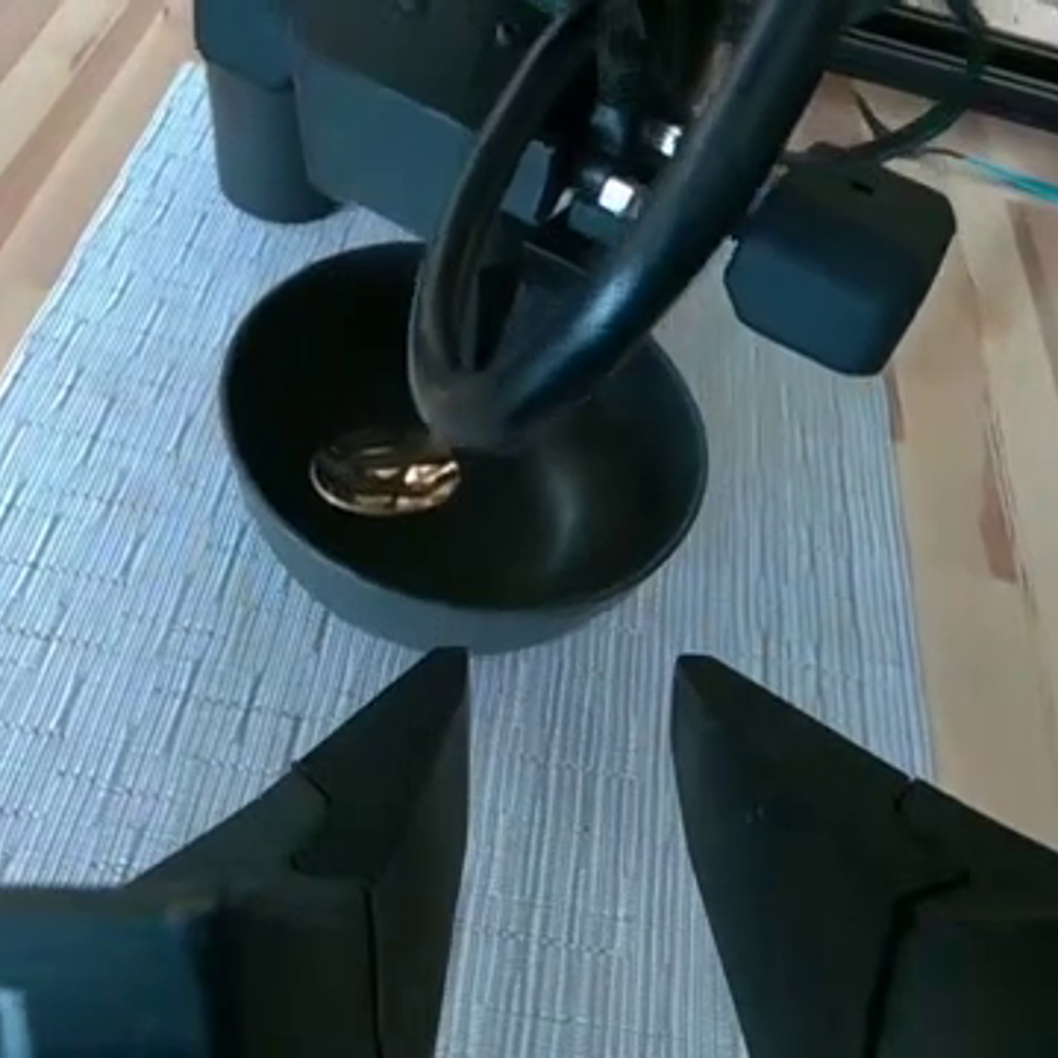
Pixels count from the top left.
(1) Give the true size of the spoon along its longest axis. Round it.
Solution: 2 inches
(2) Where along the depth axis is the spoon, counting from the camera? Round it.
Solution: 14 inches
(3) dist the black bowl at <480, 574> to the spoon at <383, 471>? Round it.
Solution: 2 inches
